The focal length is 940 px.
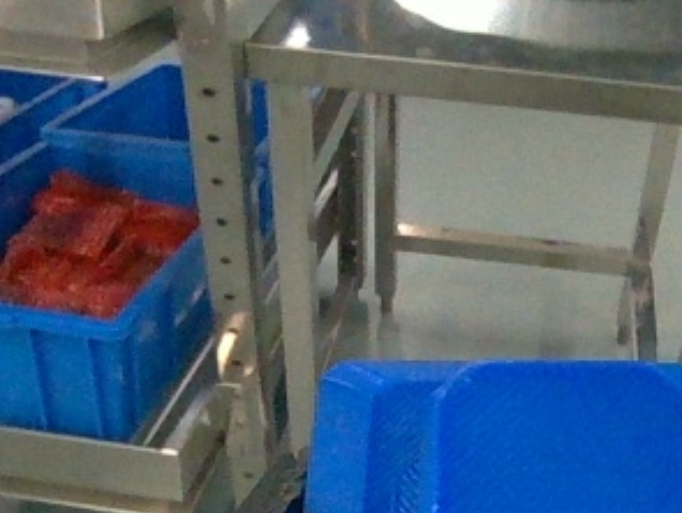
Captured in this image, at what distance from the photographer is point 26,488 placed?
1.112 m

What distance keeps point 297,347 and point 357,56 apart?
391mm

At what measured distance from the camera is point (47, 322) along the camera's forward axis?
100.7 cm

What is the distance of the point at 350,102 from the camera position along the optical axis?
3.943 ft

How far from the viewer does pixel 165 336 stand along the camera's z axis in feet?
3.670

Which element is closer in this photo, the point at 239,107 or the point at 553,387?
the point at 553,387

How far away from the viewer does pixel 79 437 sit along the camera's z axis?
3.490 feet

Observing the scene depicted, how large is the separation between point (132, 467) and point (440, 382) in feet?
3.387

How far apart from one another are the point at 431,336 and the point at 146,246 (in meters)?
0.653

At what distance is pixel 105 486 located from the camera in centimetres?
108.6

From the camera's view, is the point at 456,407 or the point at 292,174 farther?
the point at 292,174

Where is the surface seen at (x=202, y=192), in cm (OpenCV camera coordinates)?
(-14.0, -6.5, 98.7)

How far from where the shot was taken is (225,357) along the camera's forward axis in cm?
111.8

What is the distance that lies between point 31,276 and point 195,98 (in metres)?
0.449

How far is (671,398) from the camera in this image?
0.269 ft

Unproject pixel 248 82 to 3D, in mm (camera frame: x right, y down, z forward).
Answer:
(-89, -172, 945)

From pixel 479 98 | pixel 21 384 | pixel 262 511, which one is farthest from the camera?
pixel 21 384

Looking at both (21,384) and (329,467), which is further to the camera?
(21,384)

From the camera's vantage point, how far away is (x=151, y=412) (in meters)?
1.124

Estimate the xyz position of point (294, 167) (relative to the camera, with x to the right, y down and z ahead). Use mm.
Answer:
(-47, -94, 1006)

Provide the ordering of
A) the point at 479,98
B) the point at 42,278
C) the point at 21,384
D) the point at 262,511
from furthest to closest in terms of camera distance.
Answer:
the point at 42,278, the point at 21,384, the point at 479,98, the point at 262,511

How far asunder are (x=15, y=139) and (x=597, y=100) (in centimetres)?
104.7

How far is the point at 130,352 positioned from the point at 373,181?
0.778m
